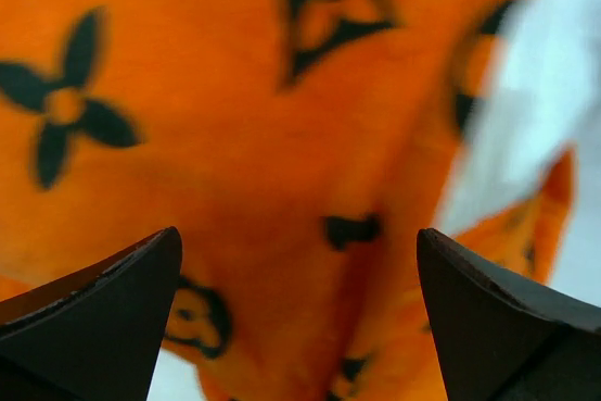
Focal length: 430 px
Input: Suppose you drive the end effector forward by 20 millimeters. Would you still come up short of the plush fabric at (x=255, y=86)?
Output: Yes
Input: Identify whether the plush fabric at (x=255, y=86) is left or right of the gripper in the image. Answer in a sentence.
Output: It's left for the plush fabric at (x=255, y=86).
